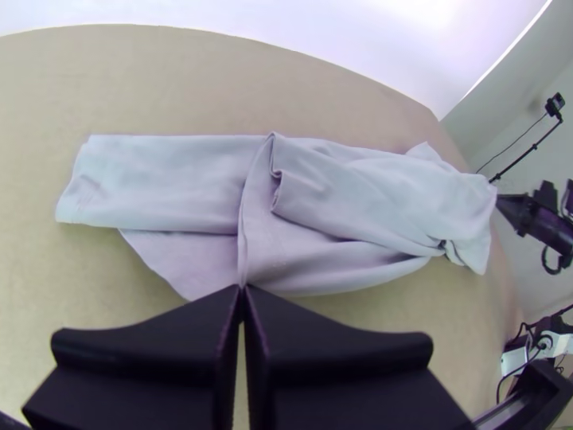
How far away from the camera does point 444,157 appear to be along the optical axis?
0.572 m

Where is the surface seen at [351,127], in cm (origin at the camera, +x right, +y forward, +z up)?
(9.6, 37.7, 12.4)

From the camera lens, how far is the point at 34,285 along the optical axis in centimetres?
11.1

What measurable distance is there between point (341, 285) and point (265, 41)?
422 mm

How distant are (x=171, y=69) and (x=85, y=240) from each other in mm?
217

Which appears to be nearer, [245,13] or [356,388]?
[356,388]

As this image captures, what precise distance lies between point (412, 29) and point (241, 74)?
47.3 centimetres

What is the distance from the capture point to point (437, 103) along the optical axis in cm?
82.5

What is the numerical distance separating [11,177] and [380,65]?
707 millimetres

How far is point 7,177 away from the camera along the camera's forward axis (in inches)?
4.85

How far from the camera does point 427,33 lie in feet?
1.652

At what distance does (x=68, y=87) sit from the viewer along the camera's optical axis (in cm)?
18.2

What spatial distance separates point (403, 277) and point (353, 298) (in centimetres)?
8.7

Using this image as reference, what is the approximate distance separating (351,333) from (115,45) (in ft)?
1.201

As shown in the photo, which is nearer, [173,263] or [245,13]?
[173,263]

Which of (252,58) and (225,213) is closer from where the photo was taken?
(225,213)

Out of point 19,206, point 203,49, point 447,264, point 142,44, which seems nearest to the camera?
point 19,206

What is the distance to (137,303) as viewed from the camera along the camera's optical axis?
0.475ft

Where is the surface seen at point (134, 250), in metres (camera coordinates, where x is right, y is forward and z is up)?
(-0.096, 0.155, -0.023)

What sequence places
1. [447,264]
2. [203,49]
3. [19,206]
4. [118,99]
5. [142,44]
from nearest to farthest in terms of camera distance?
[19,206] → [118,99] → [142,44] → [203,49] → [447,264]

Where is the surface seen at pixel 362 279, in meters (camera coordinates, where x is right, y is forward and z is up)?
(0.061, 0.209, -0.051)

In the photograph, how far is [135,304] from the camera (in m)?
0.144

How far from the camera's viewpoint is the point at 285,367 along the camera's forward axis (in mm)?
38
